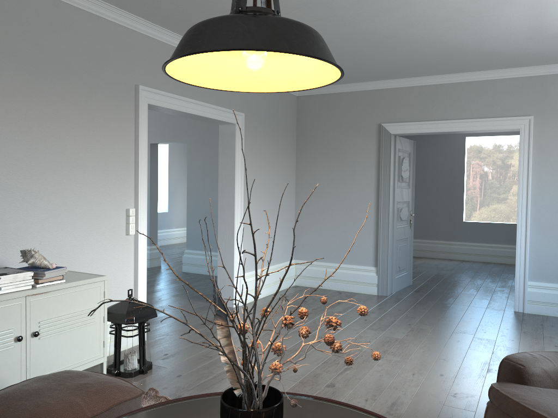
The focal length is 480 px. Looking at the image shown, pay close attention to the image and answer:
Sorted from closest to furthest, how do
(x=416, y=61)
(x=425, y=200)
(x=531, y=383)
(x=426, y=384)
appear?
(x=531, y=383) < (x=426, y=384) < (x=416, y=61) < (x=425, y=200)

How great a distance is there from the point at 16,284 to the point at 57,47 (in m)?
1.71

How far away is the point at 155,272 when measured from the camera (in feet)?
25.1

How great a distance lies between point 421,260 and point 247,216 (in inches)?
194

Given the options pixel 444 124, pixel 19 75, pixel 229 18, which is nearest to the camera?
pixel 229 18

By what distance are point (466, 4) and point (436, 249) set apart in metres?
6.85

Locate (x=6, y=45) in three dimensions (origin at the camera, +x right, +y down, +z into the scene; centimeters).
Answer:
(-173, -102, 307)

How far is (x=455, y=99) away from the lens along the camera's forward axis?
5.75 m

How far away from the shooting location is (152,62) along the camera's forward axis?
167 inches

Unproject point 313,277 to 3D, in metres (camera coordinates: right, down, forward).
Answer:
(0.47, 0.99, 6.64)

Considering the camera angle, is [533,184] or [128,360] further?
[533,184]

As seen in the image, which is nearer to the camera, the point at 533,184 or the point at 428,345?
the point at 428,345

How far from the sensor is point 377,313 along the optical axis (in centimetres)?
531

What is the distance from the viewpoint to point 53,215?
11.2 ft

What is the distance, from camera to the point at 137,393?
2.24 metres

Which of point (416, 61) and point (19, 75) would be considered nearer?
point (19, 75)

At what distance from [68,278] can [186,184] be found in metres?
8.99

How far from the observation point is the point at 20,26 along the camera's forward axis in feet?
10.3

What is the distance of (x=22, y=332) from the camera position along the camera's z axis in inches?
105

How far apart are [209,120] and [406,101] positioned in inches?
99.4

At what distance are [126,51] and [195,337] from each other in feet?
8.29

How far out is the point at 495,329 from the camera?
4747 millimetres

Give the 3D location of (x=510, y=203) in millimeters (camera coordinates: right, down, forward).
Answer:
(5394, -48, 11267)
